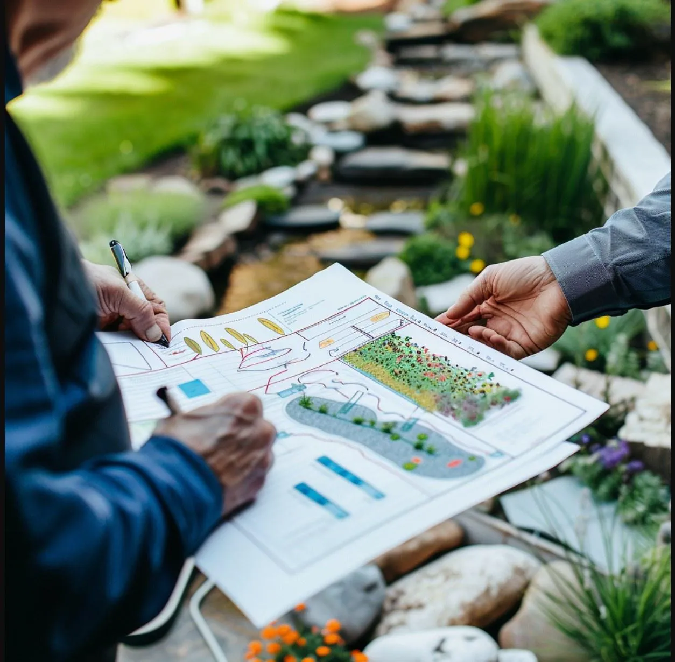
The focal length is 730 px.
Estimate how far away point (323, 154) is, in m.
5.430
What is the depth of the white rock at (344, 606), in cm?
207.2
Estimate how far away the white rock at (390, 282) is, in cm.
351.0
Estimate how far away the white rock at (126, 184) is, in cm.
473.0
